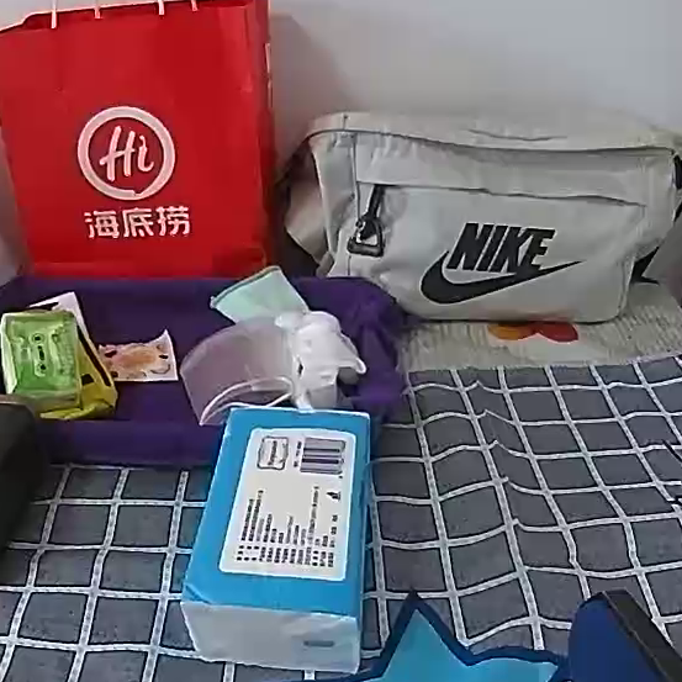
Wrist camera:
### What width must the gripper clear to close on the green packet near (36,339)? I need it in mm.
58 mm

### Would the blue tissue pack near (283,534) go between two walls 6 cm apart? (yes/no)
no

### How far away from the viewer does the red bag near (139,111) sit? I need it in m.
0.600 m

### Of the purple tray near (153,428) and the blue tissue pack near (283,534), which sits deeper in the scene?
the purple tray

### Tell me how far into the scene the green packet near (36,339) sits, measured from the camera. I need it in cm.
54.9 cm

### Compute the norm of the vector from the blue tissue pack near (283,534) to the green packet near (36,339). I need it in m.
0.260 m

